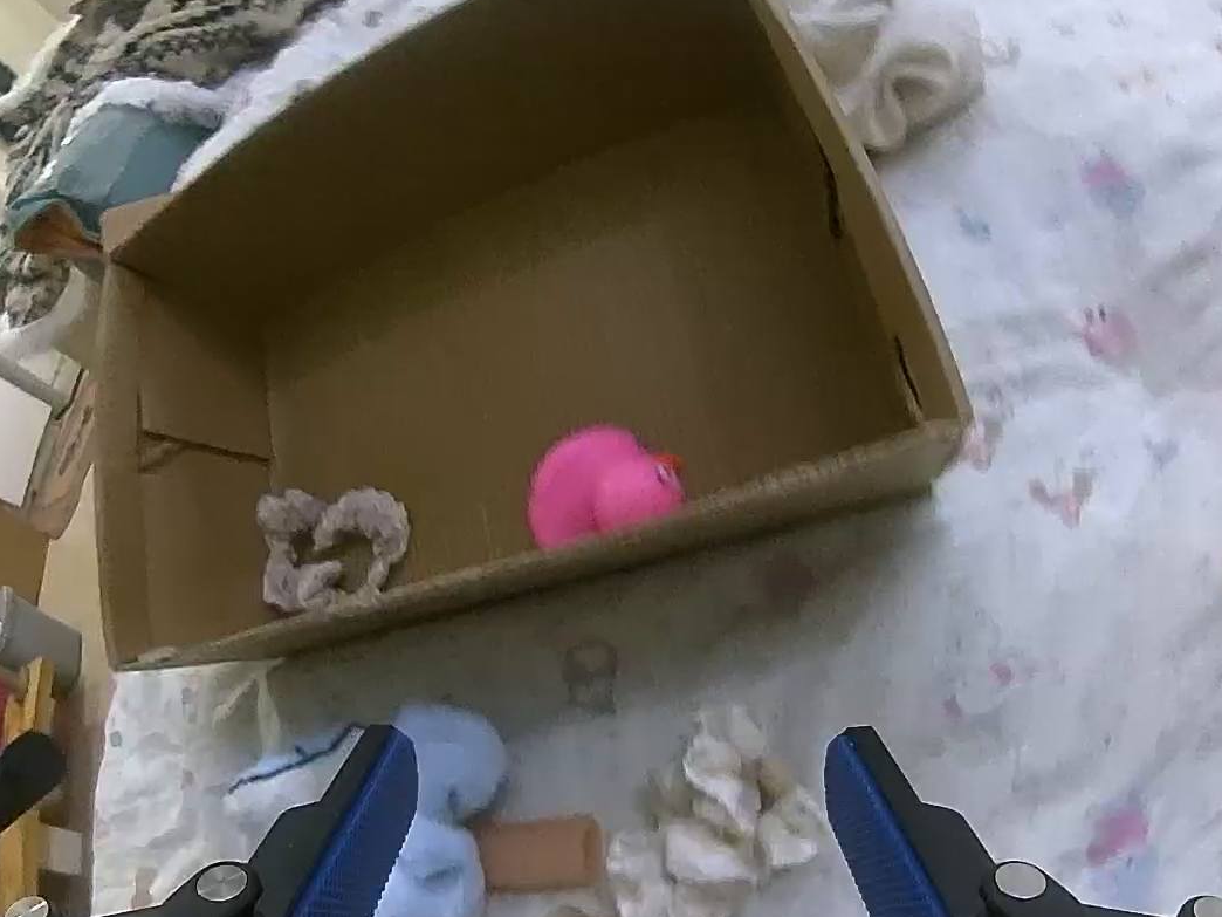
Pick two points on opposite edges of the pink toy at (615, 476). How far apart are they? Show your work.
Real span ≈ 4.7 cm
Opposite edges: (528, 499), (671, 462)
Apparent span = √((671 − 528)² + (499 − 462)²) = 148 px
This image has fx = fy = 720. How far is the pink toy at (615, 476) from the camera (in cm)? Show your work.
Distance from the camera = focal length × real span ÷ apparent span = 720 × 4.7 ÷ 148 = 22.9 cm
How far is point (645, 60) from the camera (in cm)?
21.9
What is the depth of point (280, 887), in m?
0.07
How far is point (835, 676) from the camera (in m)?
0.19
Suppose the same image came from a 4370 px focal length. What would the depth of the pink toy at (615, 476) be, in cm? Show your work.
Distance from the camera = focal length × real span ÷ apparent span = 4370 × 4.7 ÷ 148 = 138.8 cm
